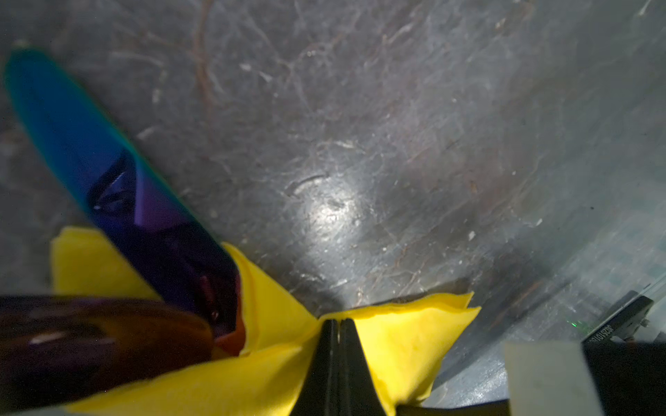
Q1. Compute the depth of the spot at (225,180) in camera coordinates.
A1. It's 6.1 centimeters away.

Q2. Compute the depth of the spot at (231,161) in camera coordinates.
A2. It's 6.0 centimeters away.

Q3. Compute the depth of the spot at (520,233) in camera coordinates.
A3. It's 12.8 centimeters away.

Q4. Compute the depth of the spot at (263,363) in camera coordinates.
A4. It's 7.3 centimeters away.

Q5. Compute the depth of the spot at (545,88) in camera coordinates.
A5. It's 9.3 centimeters away.

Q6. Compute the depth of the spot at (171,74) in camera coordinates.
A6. It's 5.0 centimeters away.

